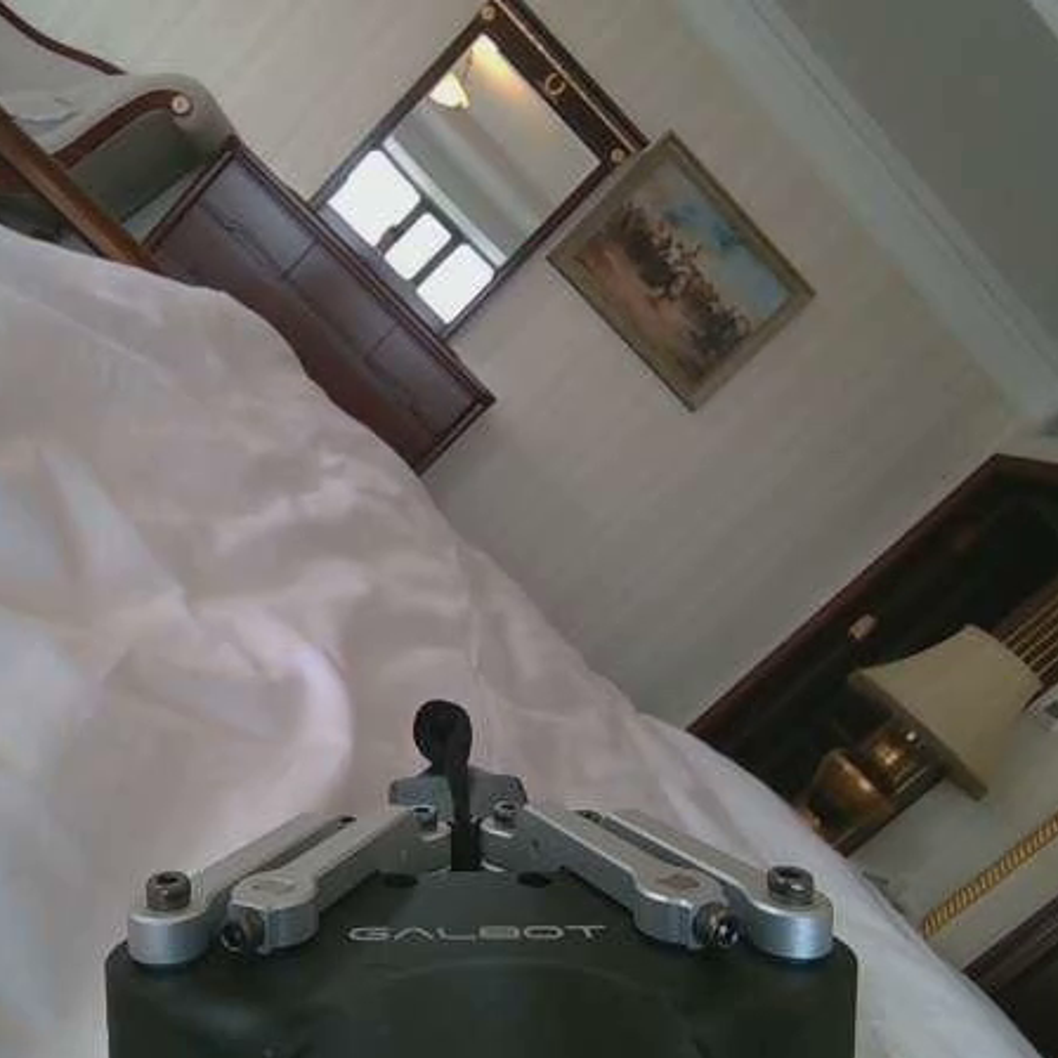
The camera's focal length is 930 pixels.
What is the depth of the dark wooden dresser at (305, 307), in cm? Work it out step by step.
True size ≈ 111.7 cm
Opposite edges: (188, 194), (448, 445)
Size in the image = √((448 - 188)² + (445 - 194)²) = 361 px
Depth = focal length × true size / size in the image = 930 × 111.7 / 361 = 287.8 cm
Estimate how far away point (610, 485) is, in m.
3.56
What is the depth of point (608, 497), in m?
3.58
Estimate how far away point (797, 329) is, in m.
3.43
